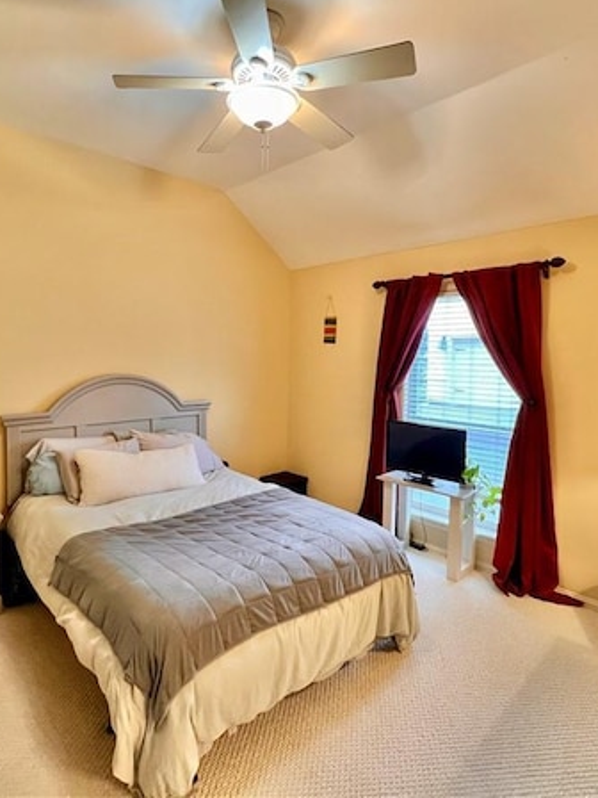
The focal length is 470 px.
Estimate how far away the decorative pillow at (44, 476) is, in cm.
294.5
